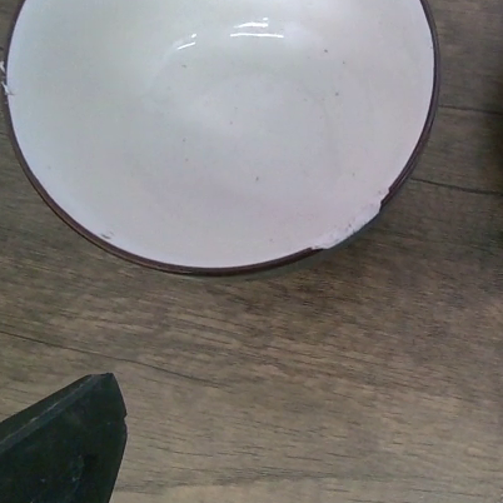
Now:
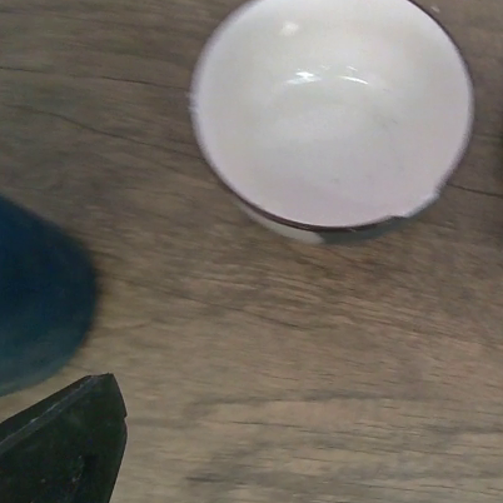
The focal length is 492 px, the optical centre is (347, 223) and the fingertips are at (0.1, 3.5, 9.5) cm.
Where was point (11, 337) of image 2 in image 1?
out of view
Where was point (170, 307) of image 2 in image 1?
[36, 359]
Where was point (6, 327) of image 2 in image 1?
out of view
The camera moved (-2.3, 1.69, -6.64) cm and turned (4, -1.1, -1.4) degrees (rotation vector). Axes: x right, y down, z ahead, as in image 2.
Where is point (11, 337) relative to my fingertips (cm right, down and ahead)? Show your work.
Same point in image 1: out of view, so can't triangulate
Estimated depth ≈ 16.8 cm
Right of the camera = (x − centre x) × depth ÷ focal length = (11 − 347) × 16.8 ÷ 492 = -11.5 cm
Down from the camera = (y − centre y) × depth ÷ focal length = (337 − 223) × 16.8 ÷ 492 = 3.9 cm
Offset = (right, down, depth) − fingertips = (-11.5, 3.9, 16.8) − (0.1, 3.5, 9.5) = (-11.6, 0.4, 7.3) cm
Between the fingers? no
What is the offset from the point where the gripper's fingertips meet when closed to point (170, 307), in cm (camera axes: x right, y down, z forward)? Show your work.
Same point in image 1: (36, 359)
Lens distortion: small
Without the rotation = (36, 359) rotated by (-4, 1.1, 1.4) degrees = (39, 387)
Parallax in x = 39 − 170 = -131 px
Pixels from centre = 39 − 347 = -308 px
Depth = (focal length × move right − pixels from centre × move ahead) ÷ parallax = (492 × (-2.3) − (-308) × (-6.64)) ÷ (-131) = (-1131.6 − 2045.12) ÷ (-131) = -3176.72 ÷ (-131) = 24.2 cm
Right of the camera = (x − centre x) × depth ÷ focal length = (170 − 347) × 24.2 ÷ 492 = -8.7 cm
Down from the camera = (y − centre y) × depth ÷ focal length = (307 − 223) × 24.2 ÷ 492 = 4.1 cm
Offset = (right, down, depth) − fingertips = (-8.7, 4.1, 24.2) − (0.1, 3.5, 9.5) = (-8.8, 0.6, 14.7) cm
Between the fingers? no
